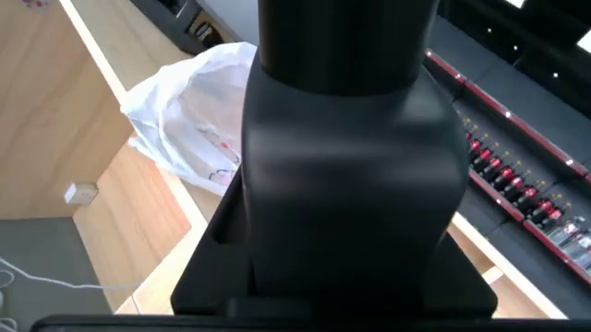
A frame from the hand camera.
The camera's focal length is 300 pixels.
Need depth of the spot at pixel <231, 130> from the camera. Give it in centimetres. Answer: Its depth is about 58.7 cm.
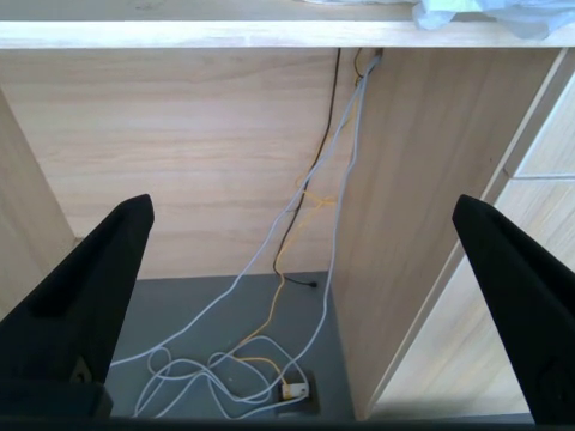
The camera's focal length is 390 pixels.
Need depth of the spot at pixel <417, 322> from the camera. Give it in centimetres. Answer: Its depth is about 55.5 cm.
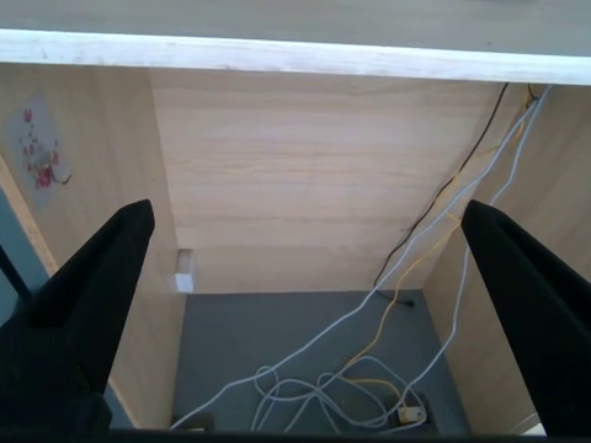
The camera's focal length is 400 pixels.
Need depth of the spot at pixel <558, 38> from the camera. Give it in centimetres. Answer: Its depth is about 23.1 cm.
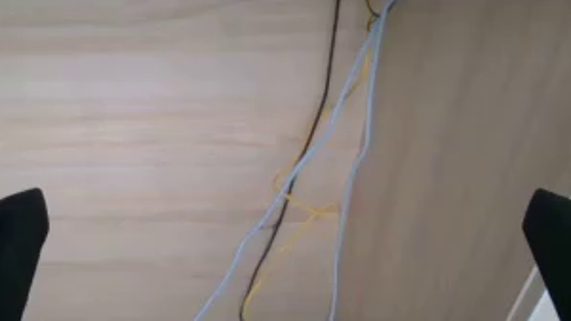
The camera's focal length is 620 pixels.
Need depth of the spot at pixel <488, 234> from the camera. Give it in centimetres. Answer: Its depth is about 51.6 cm.
